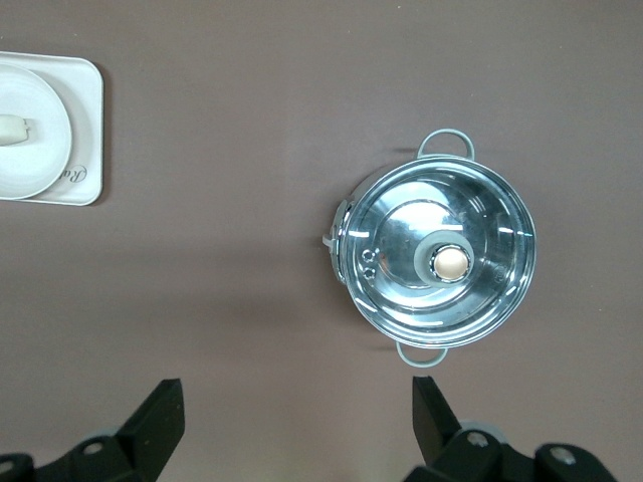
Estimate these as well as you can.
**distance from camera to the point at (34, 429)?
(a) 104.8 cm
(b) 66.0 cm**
(b)

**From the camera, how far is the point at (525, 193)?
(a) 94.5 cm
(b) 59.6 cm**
(b)

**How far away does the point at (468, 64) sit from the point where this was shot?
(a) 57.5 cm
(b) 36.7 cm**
(a)

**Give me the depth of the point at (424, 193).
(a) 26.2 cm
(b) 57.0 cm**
(b)

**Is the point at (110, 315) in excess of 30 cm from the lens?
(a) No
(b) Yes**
(b)

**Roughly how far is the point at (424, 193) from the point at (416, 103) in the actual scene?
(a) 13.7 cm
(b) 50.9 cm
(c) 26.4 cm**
(a)

